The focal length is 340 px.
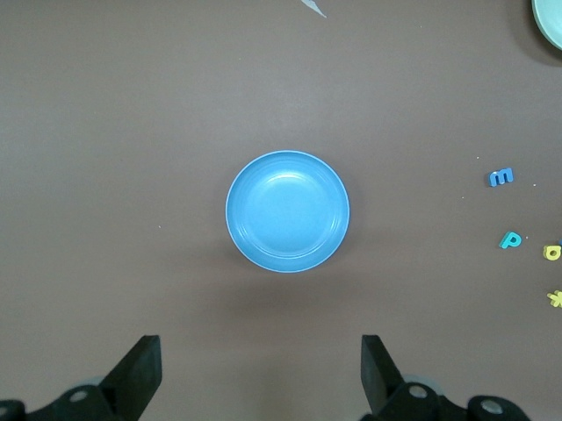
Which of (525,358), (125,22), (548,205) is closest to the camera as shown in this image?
(125,22)

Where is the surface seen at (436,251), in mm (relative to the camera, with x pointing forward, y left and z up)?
(575, -260, -63)

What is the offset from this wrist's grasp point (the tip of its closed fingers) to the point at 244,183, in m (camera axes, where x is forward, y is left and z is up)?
(0.379, 0.052, 0.111)

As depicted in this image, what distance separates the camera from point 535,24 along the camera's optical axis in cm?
52.1

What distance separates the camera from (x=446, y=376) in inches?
23.98

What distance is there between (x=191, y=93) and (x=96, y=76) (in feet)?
0.51

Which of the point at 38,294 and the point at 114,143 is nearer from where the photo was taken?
the point at 114,143

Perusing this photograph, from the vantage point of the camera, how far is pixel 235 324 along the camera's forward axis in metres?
0.59

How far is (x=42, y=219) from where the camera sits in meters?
0.57

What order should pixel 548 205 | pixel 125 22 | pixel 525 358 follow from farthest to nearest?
pixel 525 358
pixel 548 205
pixel 125 22

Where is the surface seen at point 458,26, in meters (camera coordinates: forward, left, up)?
(0.522, -0.271, 0.291)

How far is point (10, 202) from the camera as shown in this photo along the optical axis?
0.56 meters

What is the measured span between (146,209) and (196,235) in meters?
0.09

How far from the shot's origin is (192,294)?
587mm

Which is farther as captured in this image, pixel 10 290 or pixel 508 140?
pixel 10 290

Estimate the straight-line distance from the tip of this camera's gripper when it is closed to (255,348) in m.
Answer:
0.47

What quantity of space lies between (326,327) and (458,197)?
1.032 feet

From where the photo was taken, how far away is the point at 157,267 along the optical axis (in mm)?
580

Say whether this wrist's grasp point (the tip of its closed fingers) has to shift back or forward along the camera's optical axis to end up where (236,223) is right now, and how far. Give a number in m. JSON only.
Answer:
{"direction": "forward", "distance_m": 0.387}

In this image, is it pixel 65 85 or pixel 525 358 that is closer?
pixel 65 85

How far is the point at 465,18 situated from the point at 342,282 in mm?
461

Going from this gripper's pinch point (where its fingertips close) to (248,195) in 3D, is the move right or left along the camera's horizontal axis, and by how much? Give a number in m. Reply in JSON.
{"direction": "left", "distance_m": 0.047}

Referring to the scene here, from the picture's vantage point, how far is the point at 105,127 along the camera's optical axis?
0.55 m

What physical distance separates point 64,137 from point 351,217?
488mm

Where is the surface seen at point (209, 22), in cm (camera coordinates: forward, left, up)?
(52.1, 11.5, 29.7)

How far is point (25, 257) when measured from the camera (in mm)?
579

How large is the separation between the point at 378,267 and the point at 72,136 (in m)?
0.55
